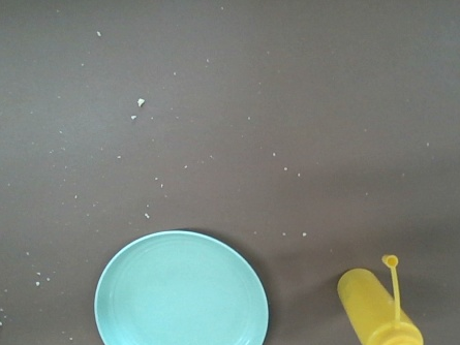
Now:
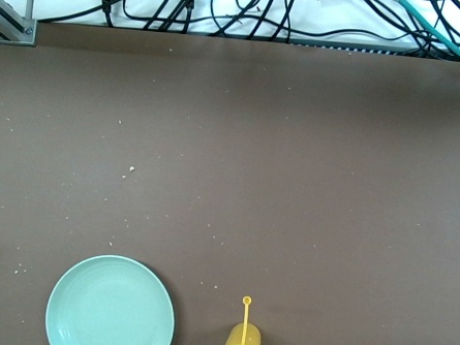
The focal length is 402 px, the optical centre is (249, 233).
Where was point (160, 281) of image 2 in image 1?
[231, 248]
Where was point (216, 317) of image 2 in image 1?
[314, 271]
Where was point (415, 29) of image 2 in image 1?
out of view
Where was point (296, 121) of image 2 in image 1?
out of view
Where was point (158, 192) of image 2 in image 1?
[190, 126]
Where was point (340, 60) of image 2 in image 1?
out of view
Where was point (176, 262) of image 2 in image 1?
[242, 216]
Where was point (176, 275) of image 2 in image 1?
[247, 232]
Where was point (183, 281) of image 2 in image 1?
[259, 238]
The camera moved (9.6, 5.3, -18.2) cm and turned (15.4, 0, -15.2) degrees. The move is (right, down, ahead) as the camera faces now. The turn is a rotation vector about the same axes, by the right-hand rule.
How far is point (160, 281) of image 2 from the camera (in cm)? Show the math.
In image 1: (231, 248)
Lens distortion: small
Without the rotation = (231, 248) rotated by (-15.4, 0, 15.2) degrees = (212, 353)
Parallax in y = 353 − 281 = 72 px
Pixels from centre = 353 − 233 = 120 px
Depth = (focal length × move down − pixels from centre × move ahead) ÷ parallax = (402 × 5.3 − 120 × (-18.2)) ÷ 72 = (2130.6 − (-2184)) ÷ 72 = 4314.6 ÷ 72 = 59.9 cm
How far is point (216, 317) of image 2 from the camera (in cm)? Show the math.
In image 1: (314, 271)
Lens distortion: small
Without the rotation = (314, 271) rotated by (-15.4, 0, 15.2) degrees = (290, 402)
Parallax in y = 402 − 317 = 85 px
Pixels from centre = 402 − 233 = 169 px
Depth = (focal length × move down − pixels from centre × move ahead) ÷ parallax = (402 × 5.3 − 169 × (-18.2)) ÷ 85 = (2130.6 − (-3075.8)) ÷ 85 = 5206.4 ÷ 85 = 61.3 cm
